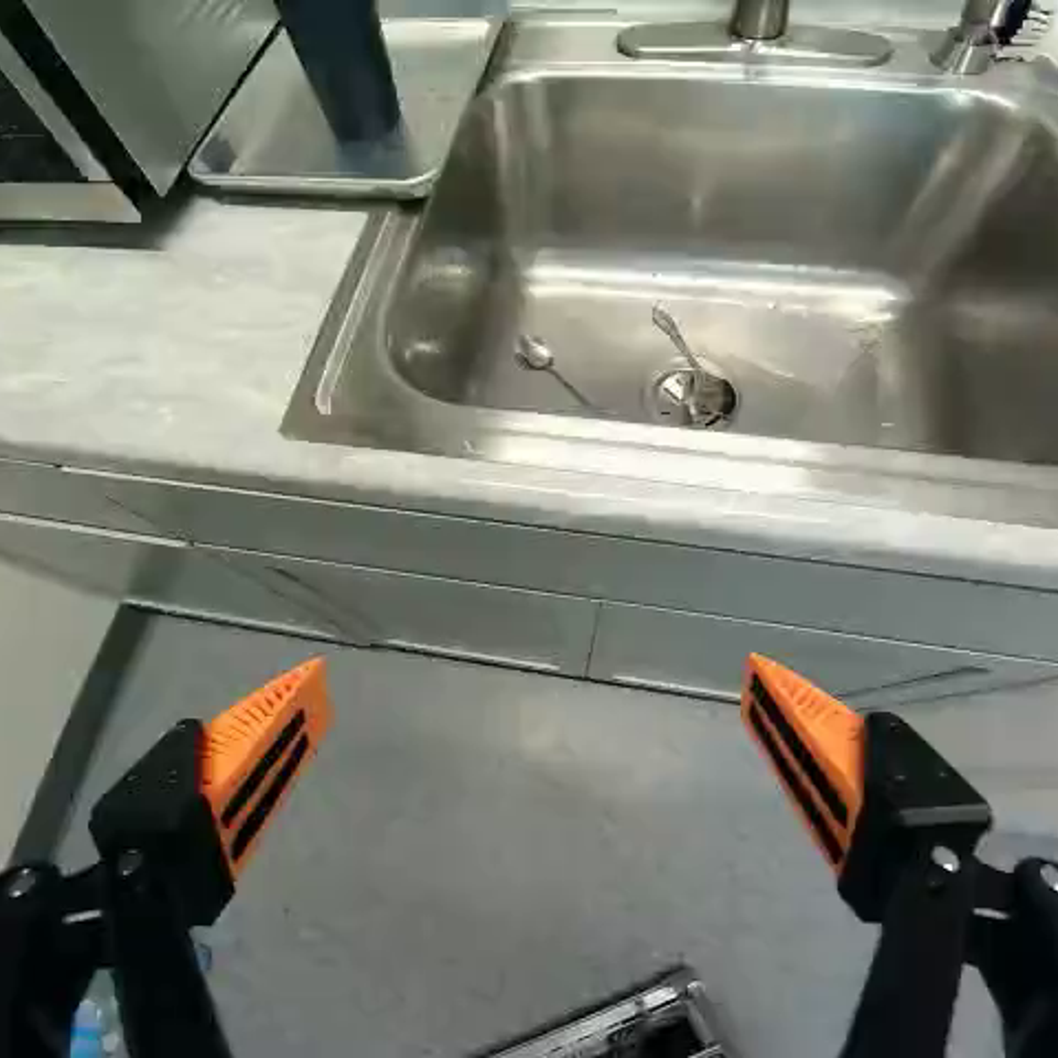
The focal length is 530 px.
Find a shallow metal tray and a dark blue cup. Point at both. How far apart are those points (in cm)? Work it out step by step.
Shallow metal tray: at (256, 153), depth ≈ 46.9 cm
Dark blue cup: at (336, 67), depth ≈ 43.2 cm
Offset in the image plane ≈ 9.6 cm
Depth offset = 46.9 - 43.2 = 3.7 cm
Total distance = sqrt(offset in the image plane^2 + depth offset^2) = sqrt(9.6^2 + 3.7^2) = 10.3 cm
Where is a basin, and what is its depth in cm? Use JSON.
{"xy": [796, 221], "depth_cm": 59.1}
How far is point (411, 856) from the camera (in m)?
1.048
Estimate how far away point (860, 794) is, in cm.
11.6
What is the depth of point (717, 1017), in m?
0.921
